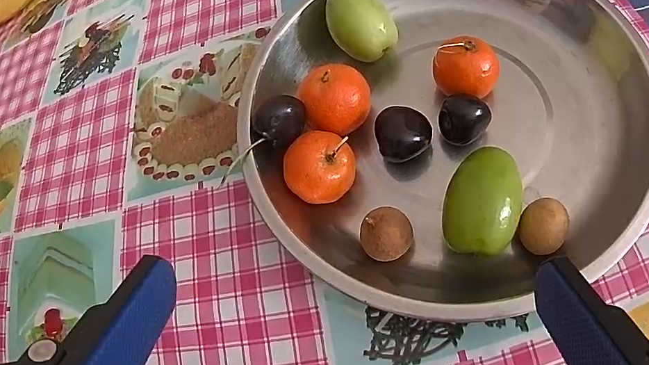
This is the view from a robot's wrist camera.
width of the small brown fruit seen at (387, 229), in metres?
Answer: Looks like 0.024 metres.
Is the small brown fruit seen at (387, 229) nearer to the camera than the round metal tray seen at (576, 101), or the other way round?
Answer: That would be the small brown fruit.
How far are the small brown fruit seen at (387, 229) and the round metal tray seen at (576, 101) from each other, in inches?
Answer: They're about 5.3 inches apart.
